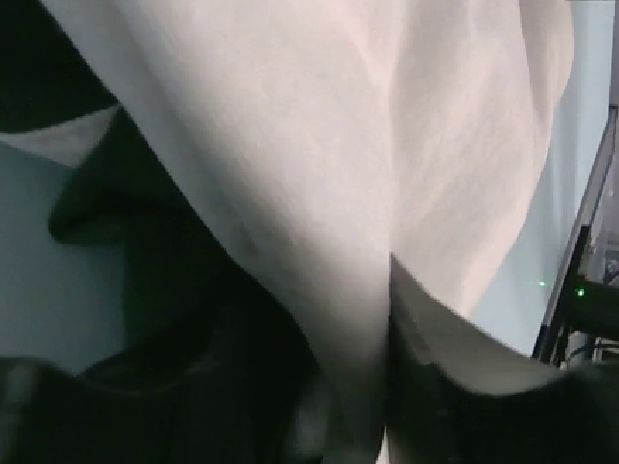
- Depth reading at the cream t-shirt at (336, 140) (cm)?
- 10.7 cm
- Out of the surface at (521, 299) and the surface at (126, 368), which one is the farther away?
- the surface at (521, 299)
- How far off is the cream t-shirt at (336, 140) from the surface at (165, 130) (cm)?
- 3.3 cm
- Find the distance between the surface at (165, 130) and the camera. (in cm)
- 9.0 cm
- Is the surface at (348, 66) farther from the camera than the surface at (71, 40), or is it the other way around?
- the surface at (348, 66)
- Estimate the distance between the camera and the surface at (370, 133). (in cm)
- 11.9 cm
